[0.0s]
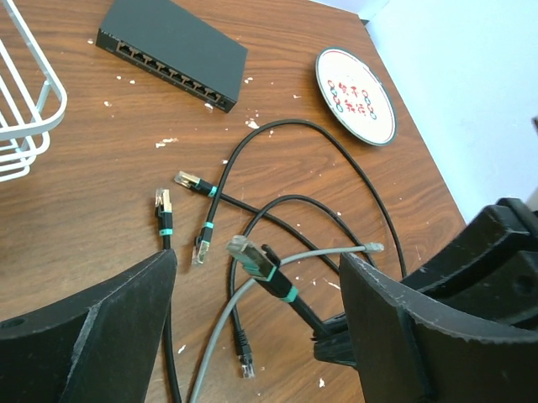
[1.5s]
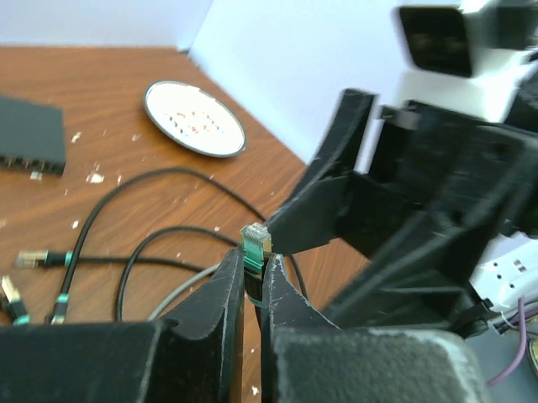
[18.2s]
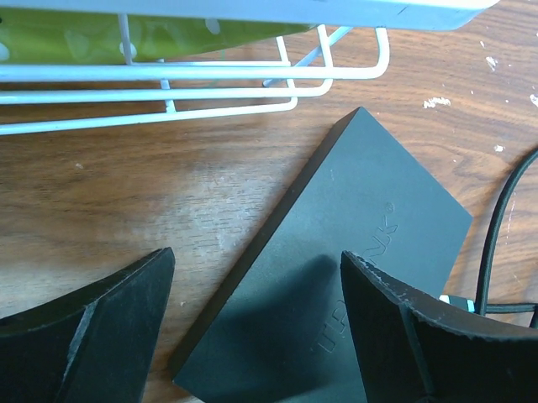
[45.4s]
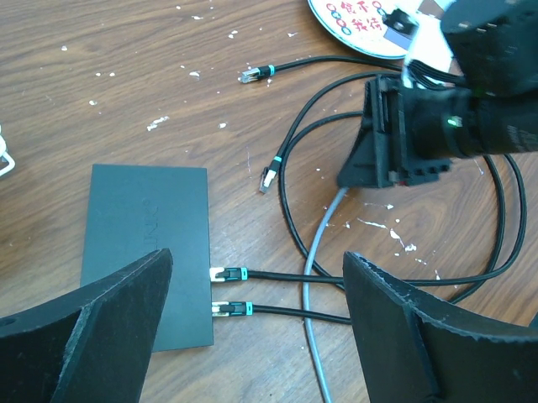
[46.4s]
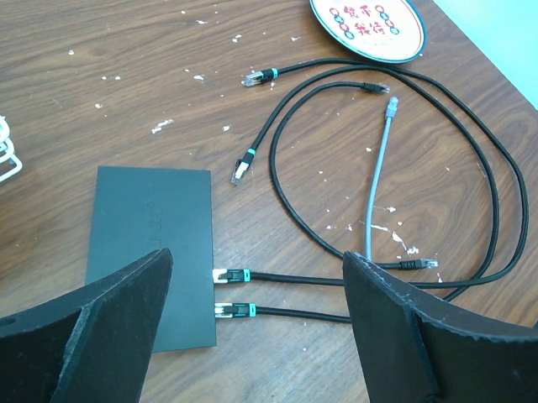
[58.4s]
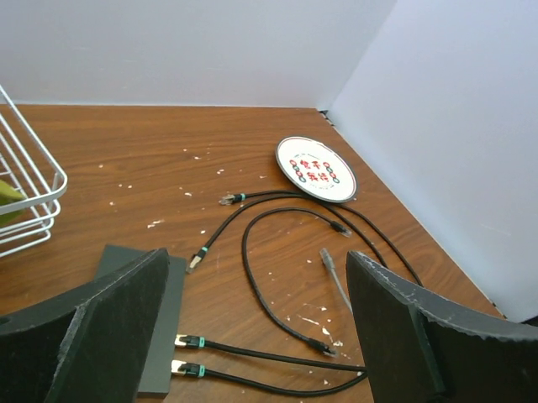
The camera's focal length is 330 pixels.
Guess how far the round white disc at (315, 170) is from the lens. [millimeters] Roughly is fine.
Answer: about 728 millimetres
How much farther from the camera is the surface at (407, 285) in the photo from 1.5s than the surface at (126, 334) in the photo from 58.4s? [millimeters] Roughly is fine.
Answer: 48 millimetres
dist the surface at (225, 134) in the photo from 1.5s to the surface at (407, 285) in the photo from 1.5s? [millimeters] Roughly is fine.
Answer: about 548 millimetres
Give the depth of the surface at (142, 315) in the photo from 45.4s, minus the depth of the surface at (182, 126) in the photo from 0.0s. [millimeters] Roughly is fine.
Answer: -254 millimetres
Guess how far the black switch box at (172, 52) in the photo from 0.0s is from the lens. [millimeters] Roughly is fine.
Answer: about 365 millimetres
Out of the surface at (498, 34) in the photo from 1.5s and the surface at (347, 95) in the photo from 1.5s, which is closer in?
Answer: the surface at (498, 34) in the photo from 1.5s
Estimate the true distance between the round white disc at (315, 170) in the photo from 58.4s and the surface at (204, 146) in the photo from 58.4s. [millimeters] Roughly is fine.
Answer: about 248 millimetres
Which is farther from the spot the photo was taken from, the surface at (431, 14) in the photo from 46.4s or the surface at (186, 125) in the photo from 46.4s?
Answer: the surface at (431, 14) in the photo from 46.4s
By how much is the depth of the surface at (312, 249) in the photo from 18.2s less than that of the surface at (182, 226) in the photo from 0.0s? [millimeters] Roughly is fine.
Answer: 172 millimetres
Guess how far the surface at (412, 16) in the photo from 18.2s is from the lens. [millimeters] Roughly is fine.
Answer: about 74 millimetres
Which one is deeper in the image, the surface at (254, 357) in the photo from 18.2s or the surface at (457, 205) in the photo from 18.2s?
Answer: the surface at (457, 205) in the photo from 18.2s
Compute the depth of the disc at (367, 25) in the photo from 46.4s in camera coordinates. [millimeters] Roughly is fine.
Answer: about 514 millimetres
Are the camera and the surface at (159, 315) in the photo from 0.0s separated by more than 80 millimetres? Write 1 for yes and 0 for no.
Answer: 1
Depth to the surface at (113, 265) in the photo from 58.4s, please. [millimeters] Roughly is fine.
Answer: about 380 millimetres
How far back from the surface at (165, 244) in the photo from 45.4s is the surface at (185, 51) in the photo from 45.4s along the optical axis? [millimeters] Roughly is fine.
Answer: about 117 millimetres
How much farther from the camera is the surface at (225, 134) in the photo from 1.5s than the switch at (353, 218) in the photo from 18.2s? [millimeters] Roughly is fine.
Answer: 484 millimetres
